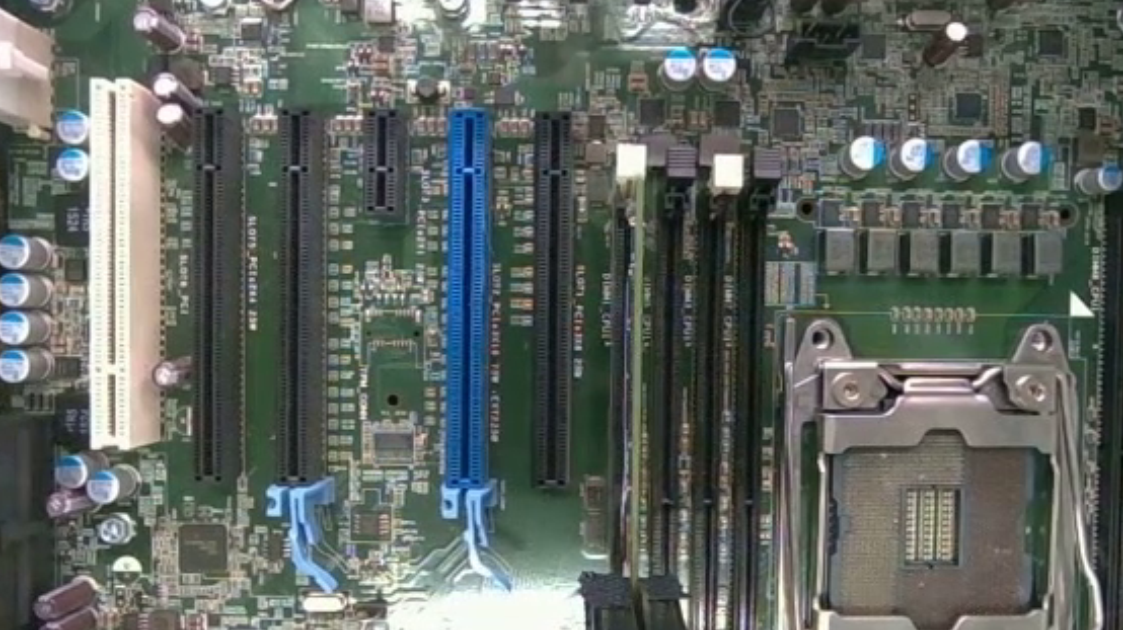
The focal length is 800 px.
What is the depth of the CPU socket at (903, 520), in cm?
20.5
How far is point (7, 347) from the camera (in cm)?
19.3
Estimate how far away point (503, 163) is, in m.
0.20
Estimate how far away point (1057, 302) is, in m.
0.20
